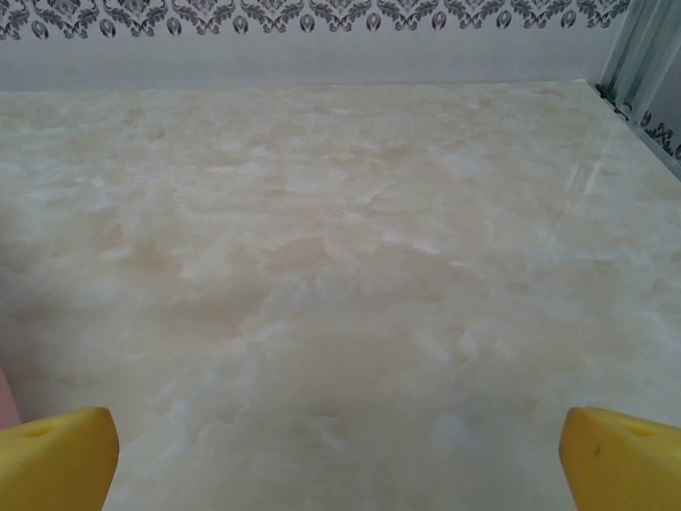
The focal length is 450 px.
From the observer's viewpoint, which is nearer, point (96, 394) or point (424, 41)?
point (96, 394)

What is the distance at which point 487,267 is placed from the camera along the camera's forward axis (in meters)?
0.25

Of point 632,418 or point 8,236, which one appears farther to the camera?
point 8,236

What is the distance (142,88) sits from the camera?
426mm

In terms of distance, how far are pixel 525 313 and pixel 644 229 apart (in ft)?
0.36

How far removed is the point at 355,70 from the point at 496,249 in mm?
256

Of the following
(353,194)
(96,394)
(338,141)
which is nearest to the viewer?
(96,394)

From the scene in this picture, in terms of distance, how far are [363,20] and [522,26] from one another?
0.15 metres

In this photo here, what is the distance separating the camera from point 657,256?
0.25 metres

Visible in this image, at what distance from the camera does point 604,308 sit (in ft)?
0.74

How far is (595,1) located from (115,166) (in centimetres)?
43.0

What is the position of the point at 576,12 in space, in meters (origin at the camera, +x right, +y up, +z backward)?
(0.213, 0.220, -0.407)

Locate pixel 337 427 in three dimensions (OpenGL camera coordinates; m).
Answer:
(-0.001, -0.070, -0.182)

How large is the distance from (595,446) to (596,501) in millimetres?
10

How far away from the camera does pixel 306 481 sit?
167 mm

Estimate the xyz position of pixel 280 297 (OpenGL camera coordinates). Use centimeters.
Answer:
(-3.1, -2.2, -23.2)

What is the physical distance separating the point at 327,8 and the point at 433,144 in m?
0.17

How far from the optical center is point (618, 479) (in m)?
0.08

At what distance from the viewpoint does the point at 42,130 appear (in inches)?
13.97

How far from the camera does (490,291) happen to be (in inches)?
9.21

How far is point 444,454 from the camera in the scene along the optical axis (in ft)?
0.57

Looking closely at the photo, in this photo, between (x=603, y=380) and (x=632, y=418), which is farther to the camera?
(x=603, y=380)

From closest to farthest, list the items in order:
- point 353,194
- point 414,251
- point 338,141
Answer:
point 414,251
point 353,194
point 338,141
